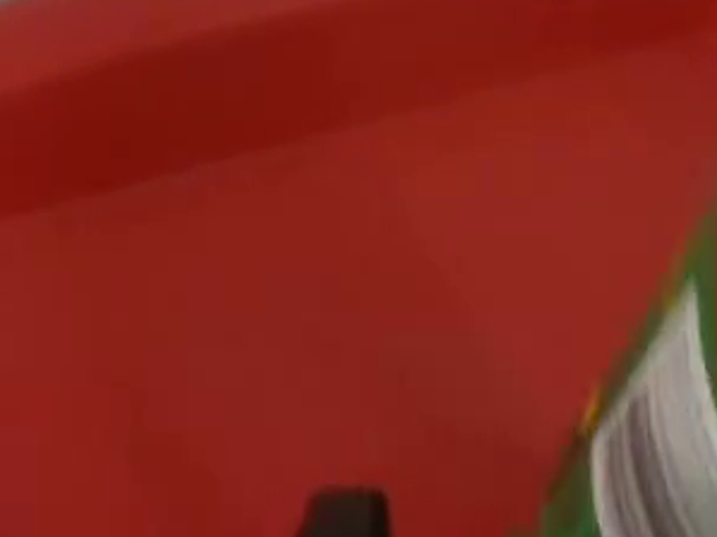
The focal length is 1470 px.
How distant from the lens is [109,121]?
27.5 centimetres

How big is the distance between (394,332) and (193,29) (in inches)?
2.67

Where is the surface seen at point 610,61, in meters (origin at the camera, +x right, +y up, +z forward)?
(0.053, 0.044, 0.306)

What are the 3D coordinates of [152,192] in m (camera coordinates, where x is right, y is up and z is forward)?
(-0.040, 0.015, 0.285)

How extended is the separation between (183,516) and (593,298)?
8.8 cm

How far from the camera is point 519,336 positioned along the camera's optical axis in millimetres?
279

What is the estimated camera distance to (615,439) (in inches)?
5.24

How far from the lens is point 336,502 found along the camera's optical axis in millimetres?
116

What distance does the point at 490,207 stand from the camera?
0.957 feet

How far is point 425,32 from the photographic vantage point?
28.8cm

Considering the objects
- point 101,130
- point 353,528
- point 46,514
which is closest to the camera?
point 353,528

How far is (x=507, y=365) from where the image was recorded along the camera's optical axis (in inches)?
10.85

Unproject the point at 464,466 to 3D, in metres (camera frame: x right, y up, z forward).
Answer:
(0.019, -0.035, 0.266)

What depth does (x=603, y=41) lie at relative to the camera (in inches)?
11.93

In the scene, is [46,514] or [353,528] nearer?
[353,528]

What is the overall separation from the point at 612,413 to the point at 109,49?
0.159m

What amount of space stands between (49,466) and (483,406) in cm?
7.8

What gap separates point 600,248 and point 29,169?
0.111m

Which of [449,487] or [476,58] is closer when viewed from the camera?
[449,487]

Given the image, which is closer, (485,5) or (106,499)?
(106,499)

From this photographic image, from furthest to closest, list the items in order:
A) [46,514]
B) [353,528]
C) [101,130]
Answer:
1. [101,130]
2. [46,514]
3. [353,528]

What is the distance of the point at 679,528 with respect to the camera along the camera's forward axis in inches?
4.60

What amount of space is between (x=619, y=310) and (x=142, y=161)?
0.316 ft
